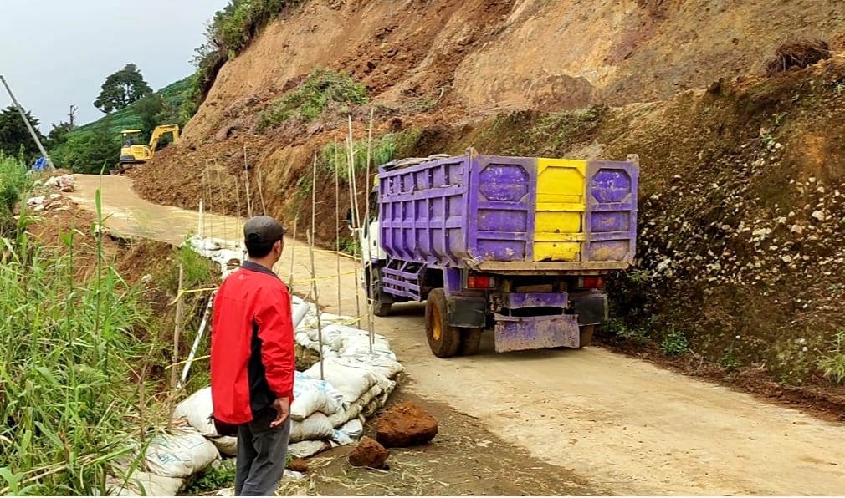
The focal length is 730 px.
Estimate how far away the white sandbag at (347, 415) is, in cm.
587.9
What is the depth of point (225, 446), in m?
4.879
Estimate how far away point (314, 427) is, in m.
5.387
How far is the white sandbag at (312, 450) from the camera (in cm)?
528.9
